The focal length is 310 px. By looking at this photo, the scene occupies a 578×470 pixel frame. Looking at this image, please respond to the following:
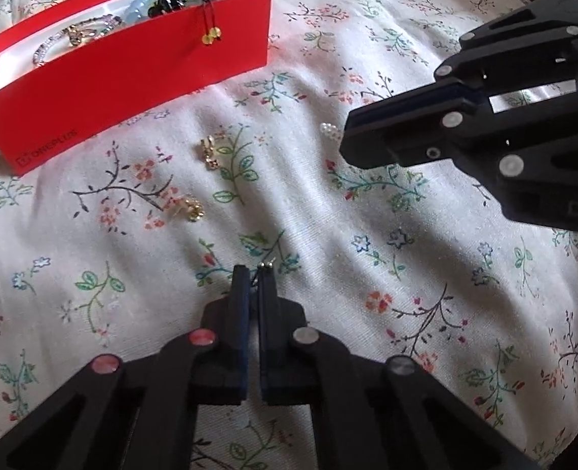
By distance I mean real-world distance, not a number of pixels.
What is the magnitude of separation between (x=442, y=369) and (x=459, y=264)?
0.049m

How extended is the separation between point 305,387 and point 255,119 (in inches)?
5.29

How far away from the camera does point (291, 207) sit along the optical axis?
0.471ft

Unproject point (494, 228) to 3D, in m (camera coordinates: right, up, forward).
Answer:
(0.111, 0.000, 0.141)

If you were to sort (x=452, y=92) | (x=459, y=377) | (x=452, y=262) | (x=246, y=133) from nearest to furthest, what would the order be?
1. (x=452, y=92)
2. (x=459, y=377)
3. (x=452, y=262)
4. (x=246, y=133)

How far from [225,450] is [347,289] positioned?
82 mm

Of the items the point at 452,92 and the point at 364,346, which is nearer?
the point at 452,92

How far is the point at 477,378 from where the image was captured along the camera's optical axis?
0.111 m

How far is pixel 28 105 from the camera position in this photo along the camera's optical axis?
103 mm

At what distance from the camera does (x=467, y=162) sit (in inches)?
3.14

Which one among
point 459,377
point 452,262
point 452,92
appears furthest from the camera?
point 452,262

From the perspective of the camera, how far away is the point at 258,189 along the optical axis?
5.69 inches

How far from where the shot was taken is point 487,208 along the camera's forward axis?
0.147 meters

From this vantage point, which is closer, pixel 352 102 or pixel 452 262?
pixel 452 262

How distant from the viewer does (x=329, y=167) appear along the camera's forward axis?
154 mm

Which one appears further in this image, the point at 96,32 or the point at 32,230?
the point at 96,32

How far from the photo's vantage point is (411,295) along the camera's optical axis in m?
0.131

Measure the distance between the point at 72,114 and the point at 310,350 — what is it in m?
0.158

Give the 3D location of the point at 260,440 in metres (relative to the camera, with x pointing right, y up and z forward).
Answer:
(-0.008, -0.077, 0.098)

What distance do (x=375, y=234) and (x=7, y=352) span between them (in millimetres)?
181

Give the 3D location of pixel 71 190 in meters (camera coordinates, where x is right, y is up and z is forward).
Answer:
(-0.109, 0.020, 0.128)

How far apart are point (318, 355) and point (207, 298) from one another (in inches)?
2.33

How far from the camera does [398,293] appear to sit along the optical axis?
131mm
